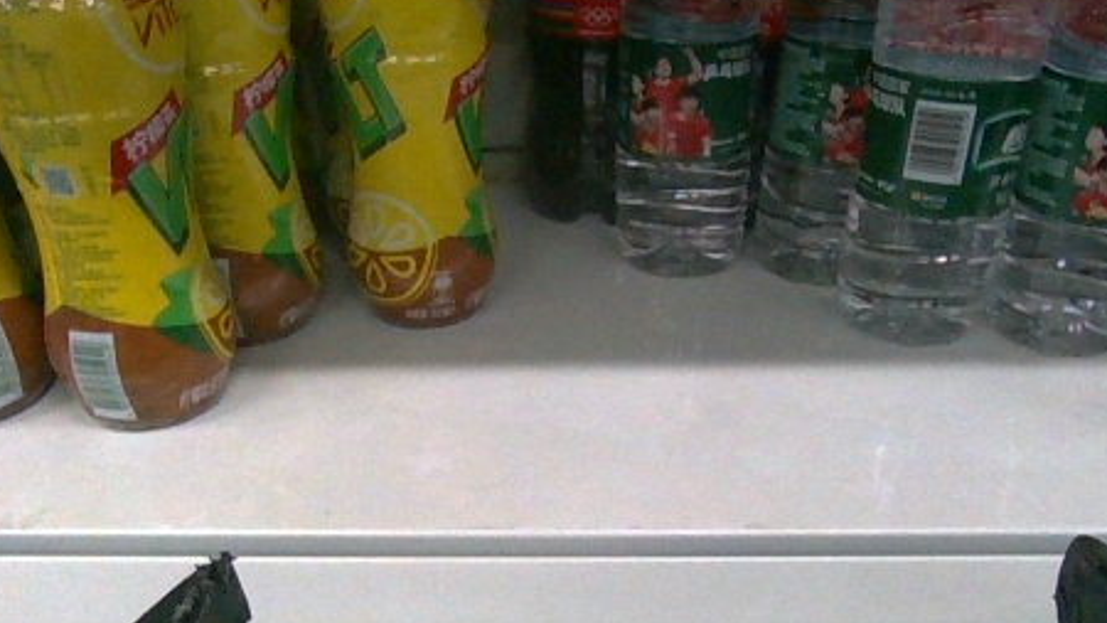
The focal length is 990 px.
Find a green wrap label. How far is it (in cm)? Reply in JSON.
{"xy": [945, 141], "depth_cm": 38.3}
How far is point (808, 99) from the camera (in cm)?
44.5
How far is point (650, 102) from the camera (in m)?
0.449
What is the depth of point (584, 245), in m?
0.526
